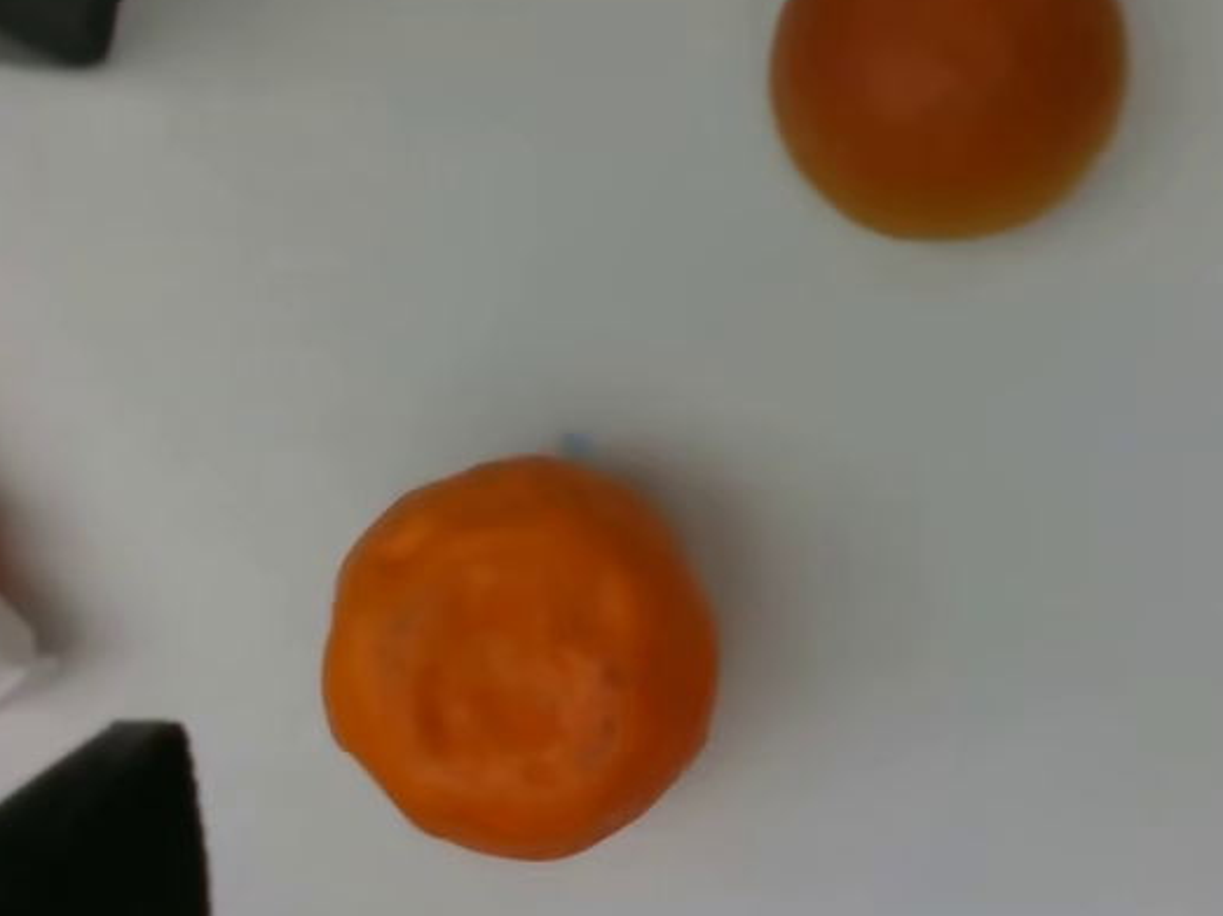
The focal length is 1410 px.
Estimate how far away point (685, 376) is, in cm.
30.6
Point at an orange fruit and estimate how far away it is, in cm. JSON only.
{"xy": [521, 659], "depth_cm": 24.9}
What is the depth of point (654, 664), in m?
0.253
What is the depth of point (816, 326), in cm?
30.5
